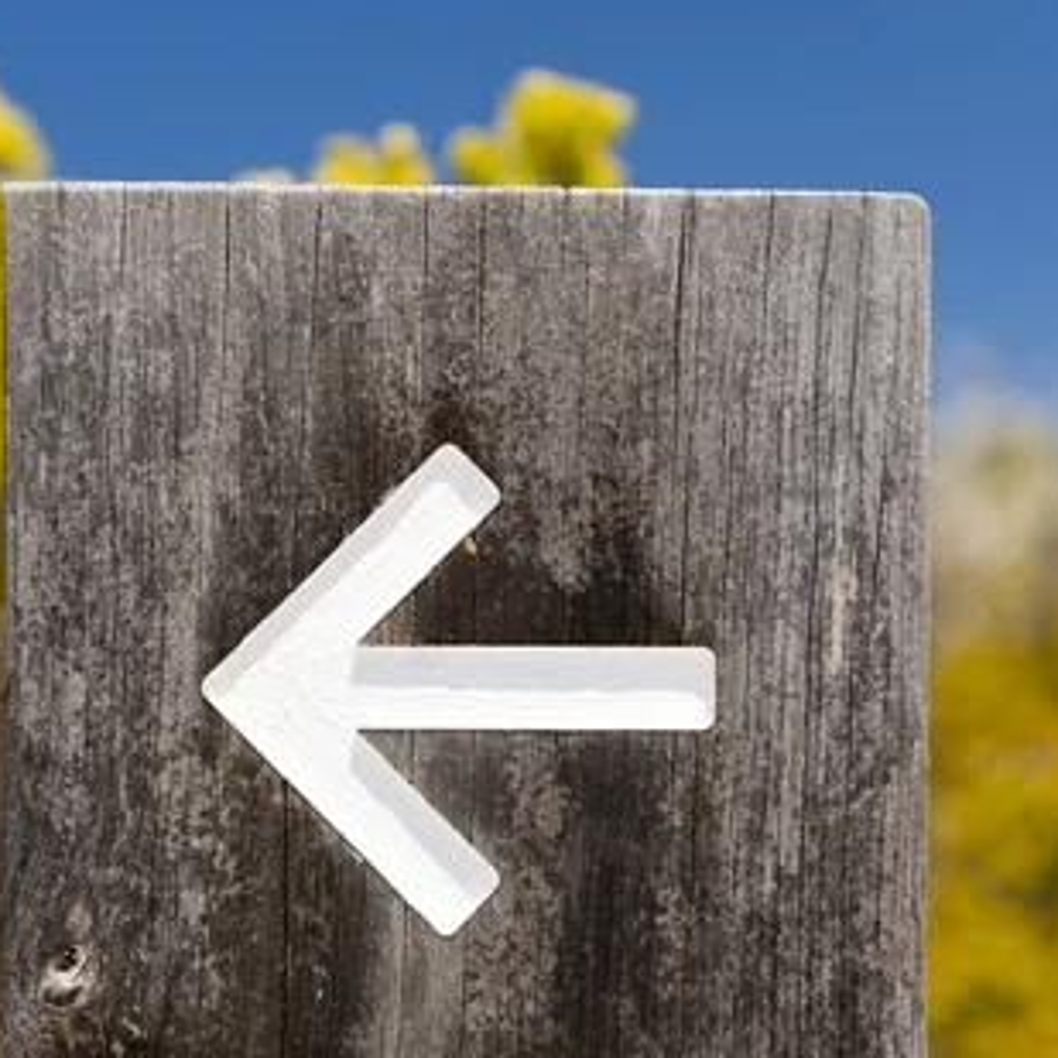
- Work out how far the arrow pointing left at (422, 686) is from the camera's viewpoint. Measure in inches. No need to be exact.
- 13 inches
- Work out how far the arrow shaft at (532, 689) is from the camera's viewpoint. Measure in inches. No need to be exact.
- 13 inches
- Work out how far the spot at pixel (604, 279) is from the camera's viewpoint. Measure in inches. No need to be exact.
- 13 inches
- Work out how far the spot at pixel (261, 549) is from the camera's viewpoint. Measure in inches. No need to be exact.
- 13 inches
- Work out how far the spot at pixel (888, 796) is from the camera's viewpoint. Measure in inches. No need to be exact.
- 13 inches
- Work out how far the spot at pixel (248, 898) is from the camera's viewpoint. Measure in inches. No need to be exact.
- 13 inches
